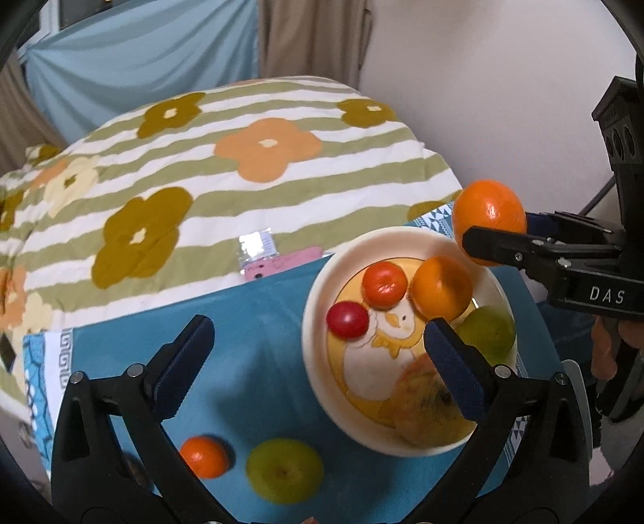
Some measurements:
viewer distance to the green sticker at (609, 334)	Green sticker not found
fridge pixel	Not in view
sensor-to-green fruit at (490, 331) distance	153 millimetres
apple position in the image	(426, 403)
closer to viewer the large orange at (490, 218) vs the surface at (376, 83)	The large orange at (490, 218)
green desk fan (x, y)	No green desk fan in this image
small red fruit (x, y)	(346, 319)
